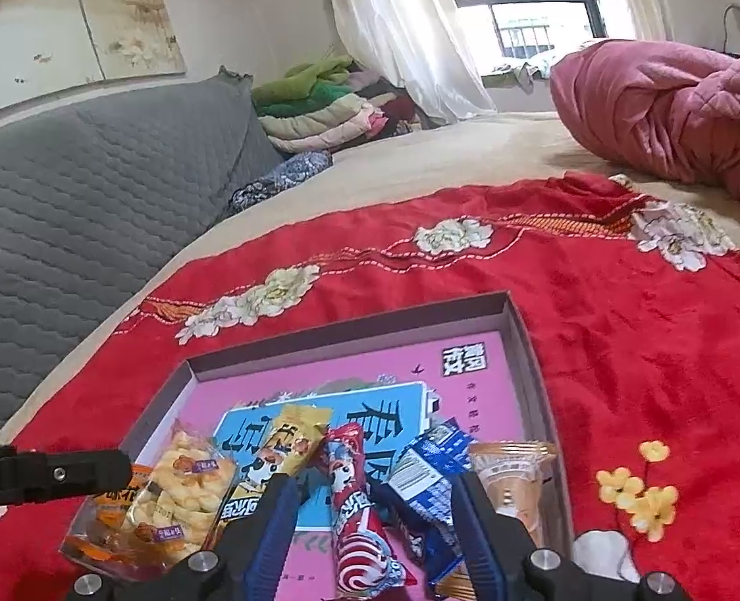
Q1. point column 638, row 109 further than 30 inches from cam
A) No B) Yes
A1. A

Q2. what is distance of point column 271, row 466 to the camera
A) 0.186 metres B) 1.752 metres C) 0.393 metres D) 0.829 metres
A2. A

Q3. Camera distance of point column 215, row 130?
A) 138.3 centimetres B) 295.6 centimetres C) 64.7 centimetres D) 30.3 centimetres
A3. A

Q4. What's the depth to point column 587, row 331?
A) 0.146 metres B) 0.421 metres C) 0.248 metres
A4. C

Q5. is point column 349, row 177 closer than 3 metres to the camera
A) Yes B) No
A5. A

